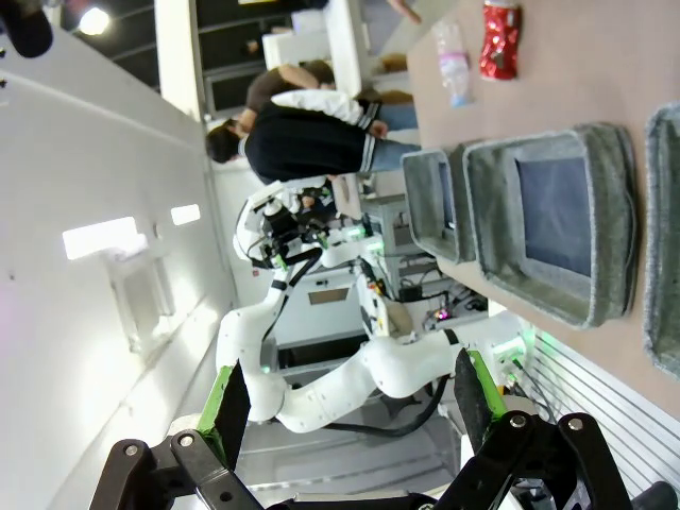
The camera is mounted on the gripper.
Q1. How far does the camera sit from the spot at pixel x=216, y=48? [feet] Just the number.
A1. 16.3

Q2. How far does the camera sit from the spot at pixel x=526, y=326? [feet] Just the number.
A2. 2.8

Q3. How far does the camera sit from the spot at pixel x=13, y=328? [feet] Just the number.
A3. 4.4

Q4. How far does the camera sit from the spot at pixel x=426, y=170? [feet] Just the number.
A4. 3.0

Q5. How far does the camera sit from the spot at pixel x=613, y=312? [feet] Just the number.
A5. 1.2

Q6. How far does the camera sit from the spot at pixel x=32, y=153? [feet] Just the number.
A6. 5.4

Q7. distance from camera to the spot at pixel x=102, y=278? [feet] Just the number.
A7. 7.6

